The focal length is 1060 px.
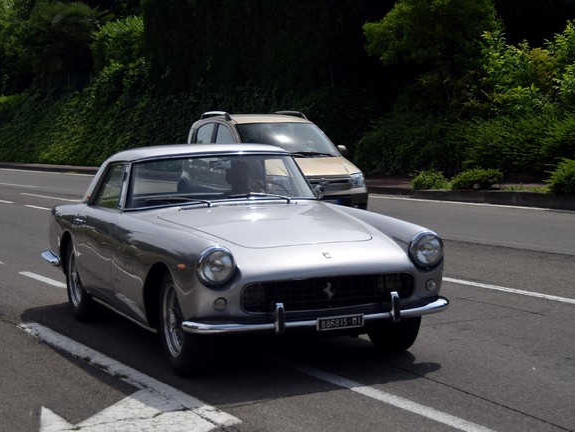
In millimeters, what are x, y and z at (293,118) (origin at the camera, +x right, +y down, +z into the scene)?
(107, -1607, 17547)

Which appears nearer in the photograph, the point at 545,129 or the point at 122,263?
the point at 122,263

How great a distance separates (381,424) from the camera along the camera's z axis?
18.4ft

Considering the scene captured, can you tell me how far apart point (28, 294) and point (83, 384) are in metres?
4.02

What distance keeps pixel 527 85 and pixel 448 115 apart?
2.21 m

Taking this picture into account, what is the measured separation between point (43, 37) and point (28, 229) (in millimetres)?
36000

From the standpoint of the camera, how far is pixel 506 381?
6519 millimetres

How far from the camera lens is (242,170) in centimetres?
818

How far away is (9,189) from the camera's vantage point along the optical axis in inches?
1155

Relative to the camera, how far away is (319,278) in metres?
6.53

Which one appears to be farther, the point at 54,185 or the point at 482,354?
the point at 54,185

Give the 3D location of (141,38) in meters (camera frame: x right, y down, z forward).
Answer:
(-6.40, -7.75, 46.45)

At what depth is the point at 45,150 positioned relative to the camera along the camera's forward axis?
48250mm

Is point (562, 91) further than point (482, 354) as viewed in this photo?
Yes

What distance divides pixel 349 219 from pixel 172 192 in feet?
4.71

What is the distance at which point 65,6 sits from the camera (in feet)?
168

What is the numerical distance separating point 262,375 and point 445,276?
4617 millimetres

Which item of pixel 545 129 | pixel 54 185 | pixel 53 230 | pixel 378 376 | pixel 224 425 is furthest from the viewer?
pixel 54 185

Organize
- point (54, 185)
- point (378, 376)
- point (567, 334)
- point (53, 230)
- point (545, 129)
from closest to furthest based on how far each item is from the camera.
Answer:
point (378, 376) < point (567, 334) < point (53, 230) < point (545, 129) < point (54, 185)

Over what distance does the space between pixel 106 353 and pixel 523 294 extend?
4.06 metres

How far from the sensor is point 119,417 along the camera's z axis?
19.4 ft

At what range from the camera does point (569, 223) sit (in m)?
16.0

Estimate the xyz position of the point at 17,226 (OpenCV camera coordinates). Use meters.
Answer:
(-4.58, 0.18, 18.02)
